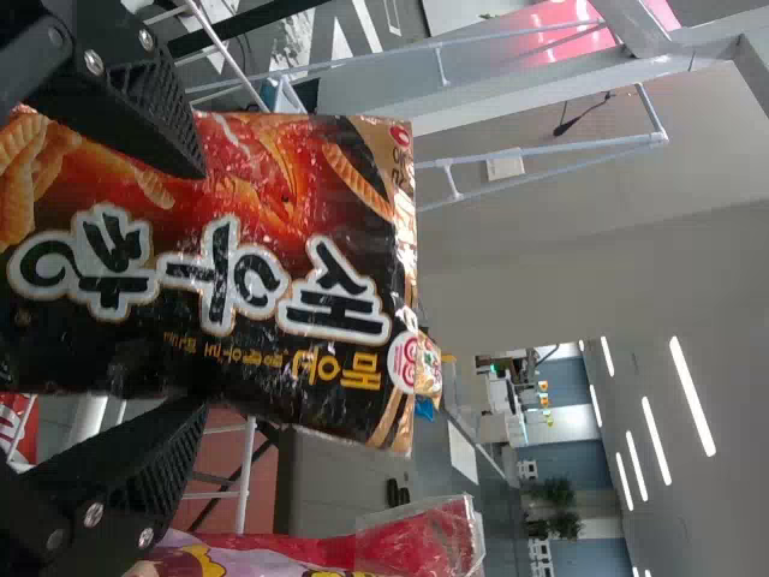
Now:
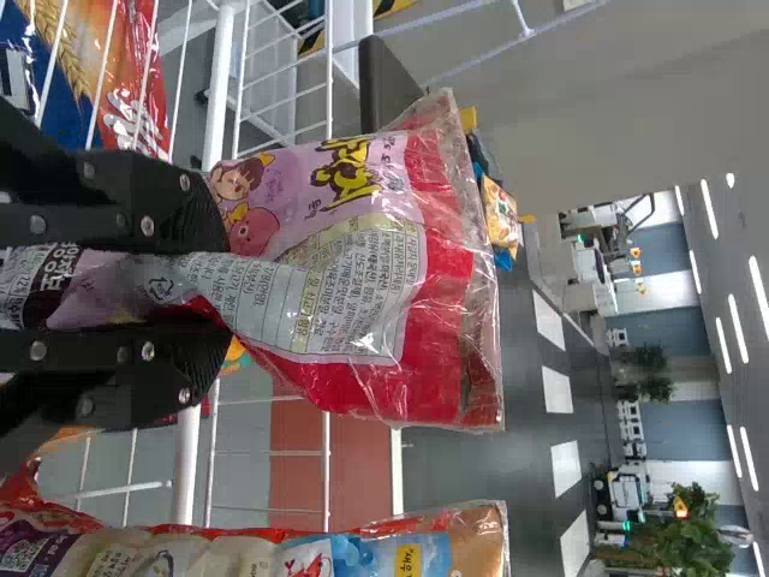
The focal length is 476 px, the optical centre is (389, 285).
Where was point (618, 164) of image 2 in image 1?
[535, 317]
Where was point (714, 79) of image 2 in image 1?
[616, 256]
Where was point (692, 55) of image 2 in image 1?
[598, 234]
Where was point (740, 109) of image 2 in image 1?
[638, 283]
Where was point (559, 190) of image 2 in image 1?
[480, 336]
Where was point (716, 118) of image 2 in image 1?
[619, 287]
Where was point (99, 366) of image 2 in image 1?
on the gripper
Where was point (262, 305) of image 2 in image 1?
out of view
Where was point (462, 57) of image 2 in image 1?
hidden
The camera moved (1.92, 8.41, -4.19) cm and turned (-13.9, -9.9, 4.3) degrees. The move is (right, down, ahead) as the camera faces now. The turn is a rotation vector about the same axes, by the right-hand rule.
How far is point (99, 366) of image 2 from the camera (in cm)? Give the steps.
Same point in image 1: it moves with the camera, so can't triangulate
Depth by eye ≈ 11.6 cm
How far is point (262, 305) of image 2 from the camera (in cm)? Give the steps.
Same point in image 1: out of view, so can't triangulate
Depth by eye ≈ 14.4 cm
